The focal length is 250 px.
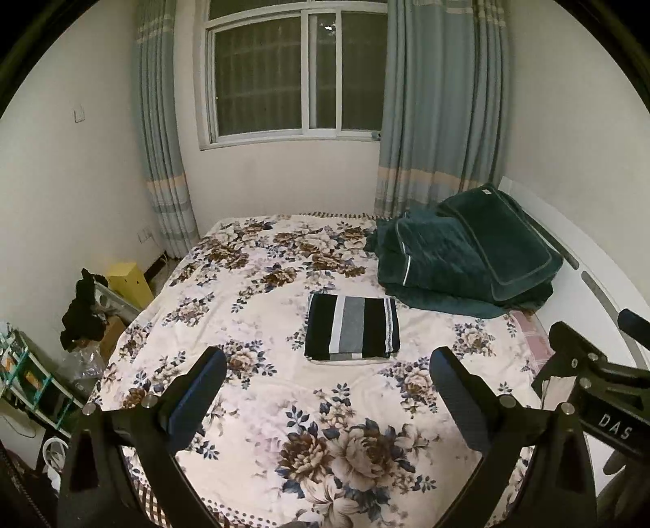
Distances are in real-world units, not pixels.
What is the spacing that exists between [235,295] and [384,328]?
1.831ft

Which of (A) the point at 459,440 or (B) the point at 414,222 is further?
(B) the point at 414,222

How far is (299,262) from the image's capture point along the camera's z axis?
1062 mm

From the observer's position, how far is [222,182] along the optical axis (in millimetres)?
1557

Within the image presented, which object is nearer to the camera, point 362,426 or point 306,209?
point 362,426

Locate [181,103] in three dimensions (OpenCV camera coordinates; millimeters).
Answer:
(-979, -1142, 1177)

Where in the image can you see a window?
[292,73]

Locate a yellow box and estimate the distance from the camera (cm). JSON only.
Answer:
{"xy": [130, 280], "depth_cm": 118.6}

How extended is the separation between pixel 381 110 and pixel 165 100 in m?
1.40

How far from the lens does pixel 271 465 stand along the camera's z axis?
43.5 centimetres

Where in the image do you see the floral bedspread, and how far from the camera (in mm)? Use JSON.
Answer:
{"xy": [252, 293], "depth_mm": 915}

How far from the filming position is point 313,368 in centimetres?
66.9

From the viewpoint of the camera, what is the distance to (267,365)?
67.1cm

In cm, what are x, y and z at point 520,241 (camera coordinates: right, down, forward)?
(77.2, -12.6, 77.2)

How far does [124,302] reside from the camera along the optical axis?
110.0 cm

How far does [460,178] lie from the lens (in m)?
1.31

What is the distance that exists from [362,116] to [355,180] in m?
0.43

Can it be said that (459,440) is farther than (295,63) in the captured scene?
No

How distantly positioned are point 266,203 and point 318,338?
1224 mm

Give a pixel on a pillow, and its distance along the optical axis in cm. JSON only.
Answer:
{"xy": [504, 237], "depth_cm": 81.6}

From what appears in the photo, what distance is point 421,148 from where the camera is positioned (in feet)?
4.14
